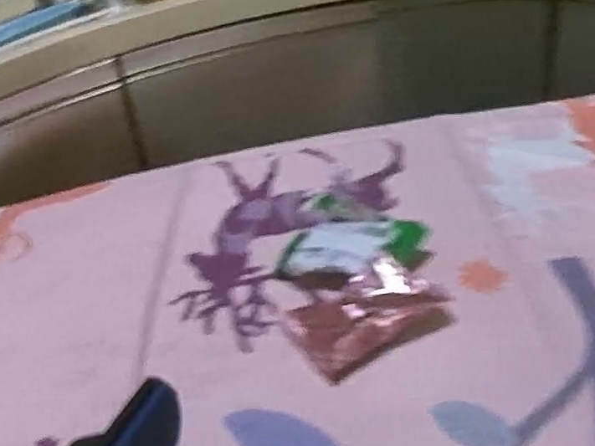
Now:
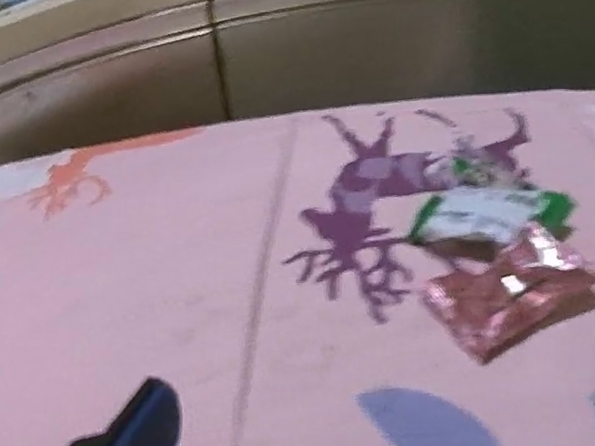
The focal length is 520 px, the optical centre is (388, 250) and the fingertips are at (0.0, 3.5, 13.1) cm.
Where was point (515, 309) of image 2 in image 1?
[359, 334]
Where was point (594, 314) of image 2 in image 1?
[445, 331]
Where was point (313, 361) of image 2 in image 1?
[189, 388]
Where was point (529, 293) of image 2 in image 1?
[369, 318]
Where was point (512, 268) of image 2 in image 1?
[357, 296]
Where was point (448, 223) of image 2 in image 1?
[306, 258]
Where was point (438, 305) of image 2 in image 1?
[295, 333]
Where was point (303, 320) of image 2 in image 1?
[182, 353]
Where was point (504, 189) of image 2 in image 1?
[360, 222]
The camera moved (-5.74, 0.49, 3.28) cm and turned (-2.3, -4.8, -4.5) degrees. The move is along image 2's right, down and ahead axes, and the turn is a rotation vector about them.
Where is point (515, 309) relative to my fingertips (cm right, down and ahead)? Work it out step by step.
Match in image 1: (359, 334)
Lens distortion: small
Without the rotation = (359, 334) rotated by (2.3, 4.8, 4.5) degrees = (397, 312)
Parallax in x = 397 − 515 = -118 px
Pixels from centre = 397 − 388 = 9 px
Depth = (focal length × move right − pixels from centre × move ahead) / parallax = (520 × (-5.74) − 9 × 3.28) / (-118) = (-2984.8 − 29.52) / (-118) = -3014.32 / (-118) = 25.5 cm
Right of the camera ≈ 6.4 cm
Down from the camera ≈ 3.0 cm
From the fingertips = (right, down, depth) − fingertips = (6.4, 3.0, 25.5) − (0.0, 3.5, 13.1) = (6.4, -0.5, 12.4) cm
Between the fingers? no
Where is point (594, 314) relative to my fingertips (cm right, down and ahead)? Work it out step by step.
Match in image 1: (445, 331)
Lens distortion: too large to triangulate
Depth by eye ≈ 26.3 cm
Right of the camera ≈ 11.1 cm
Down from the camera ≈ 3.4 cm
From the fingertips = (right, down, depth) − fingertips = (11.1, 3.4, 26.3) − (0.0, 3.5, 13.1) = (11.1, -0.1, 13.2) cm
Between the fingers? no
